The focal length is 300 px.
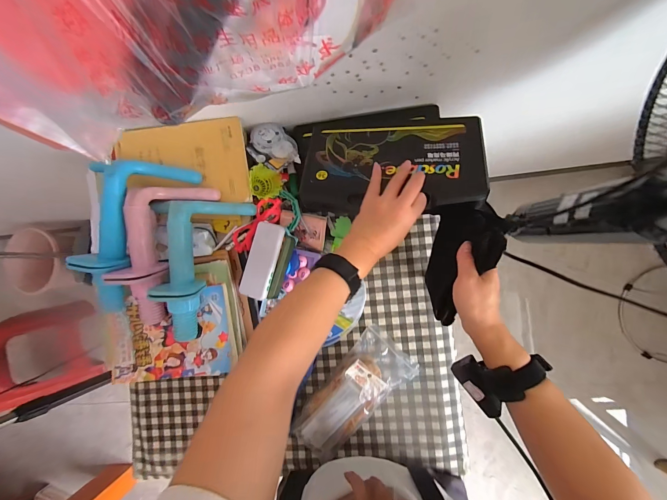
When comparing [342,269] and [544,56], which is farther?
[544,56]

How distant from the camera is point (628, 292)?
1.087 meters

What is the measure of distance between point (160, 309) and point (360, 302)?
34.0cm

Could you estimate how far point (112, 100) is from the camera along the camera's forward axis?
0.251 metres

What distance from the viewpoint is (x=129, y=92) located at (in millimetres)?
246

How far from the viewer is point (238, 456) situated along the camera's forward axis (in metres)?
0.212

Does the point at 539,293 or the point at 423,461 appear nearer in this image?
the point at 423,461

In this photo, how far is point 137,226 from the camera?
451 millimetres

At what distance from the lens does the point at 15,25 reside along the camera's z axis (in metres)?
0.185

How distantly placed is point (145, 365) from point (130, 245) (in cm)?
20.7

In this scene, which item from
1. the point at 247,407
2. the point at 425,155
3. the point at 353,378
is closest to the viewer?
the point at 247,407

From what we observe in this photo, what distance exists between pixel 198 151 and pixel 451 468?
2.358ft

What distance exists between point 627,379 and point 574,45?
4.082 ft

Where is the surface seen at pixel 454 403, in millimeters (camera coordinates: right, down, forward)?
(219, 277, 533)

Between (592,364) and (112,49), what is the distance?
1537 millimetres

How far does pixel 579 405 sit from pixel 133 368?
57.71 inches

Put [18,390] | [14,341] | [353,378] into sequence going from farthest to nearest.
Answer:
[14,341] > [18,390] > [353,378]

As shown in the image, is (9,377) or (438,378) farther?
(9,377)

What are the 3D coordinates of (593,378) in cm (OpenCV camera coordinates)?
(96.8, 48.0, 109.8)

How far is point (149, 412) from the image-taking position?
0.604m

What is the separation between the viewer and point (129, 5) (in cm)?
18.4

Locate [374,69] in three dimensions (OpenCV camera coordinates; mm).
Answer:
(58, -255, 417)

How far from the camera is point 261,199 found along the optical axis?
0.526 meters
